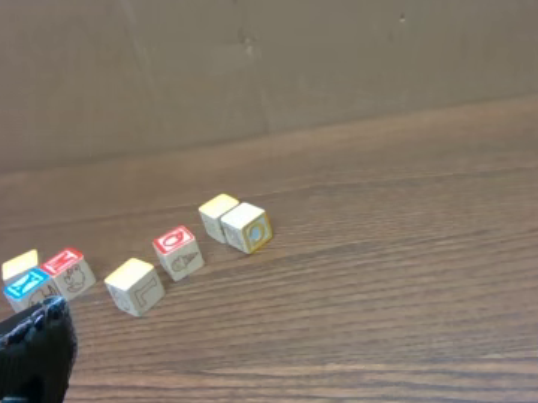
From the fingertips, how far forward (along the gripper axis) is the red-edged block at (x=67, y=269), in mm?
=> 262
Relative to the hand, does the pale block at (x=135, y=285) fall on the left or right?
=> left
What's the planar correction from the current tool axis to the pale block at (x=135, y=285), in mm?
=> 134 to the left; 184 down
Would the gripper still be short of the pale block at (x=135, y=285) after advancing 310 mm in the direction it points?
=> Nope
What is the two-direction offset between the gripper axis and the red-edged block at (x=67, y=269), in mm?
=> 207 to the left; 198 down
